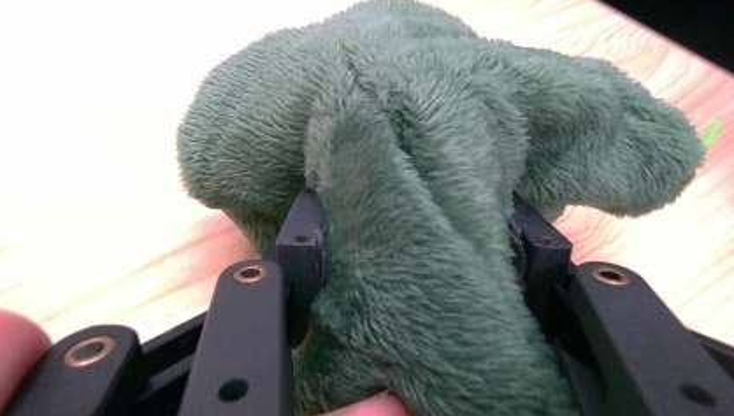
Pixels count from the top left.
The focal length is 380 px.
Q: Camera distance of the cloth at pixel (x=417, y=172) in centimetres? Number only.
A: 8
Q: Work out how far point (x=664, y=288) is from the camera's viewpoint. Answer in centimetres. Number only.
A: 15
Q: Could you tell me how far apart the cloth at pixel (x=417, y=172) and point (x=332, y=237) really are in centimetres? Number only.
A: 2
